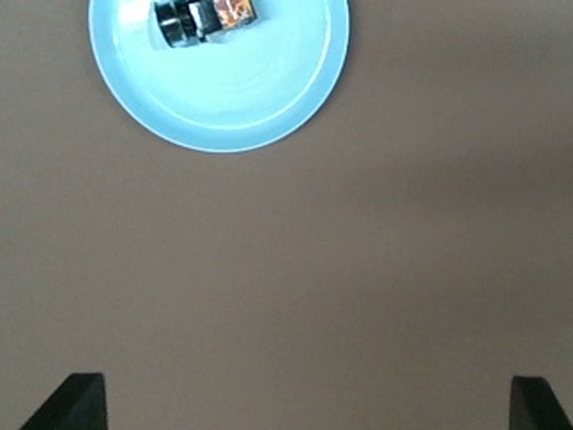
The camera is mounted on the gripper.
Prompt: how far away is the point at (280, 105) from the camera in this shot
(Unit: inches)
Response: 20.1 inches.

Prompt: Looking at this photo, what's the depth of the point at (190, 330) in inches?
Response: 22.5 inches.

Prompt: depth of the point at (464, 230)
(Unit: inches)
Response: 21.2 inches.

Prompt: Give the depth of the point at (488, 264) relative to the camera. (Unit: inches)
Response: 21.4 inches.

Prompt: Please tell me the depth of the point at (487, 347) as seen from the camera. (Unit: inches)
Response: 22.2 inches.

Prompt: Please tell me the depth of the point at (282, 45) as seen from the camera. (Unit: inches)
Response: 19.6 inches.

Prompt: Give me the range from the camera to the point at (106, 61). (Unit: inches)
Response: 19.7 inches.

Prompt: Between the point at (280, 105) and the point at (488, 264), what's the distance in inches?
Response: 8.3 inches.

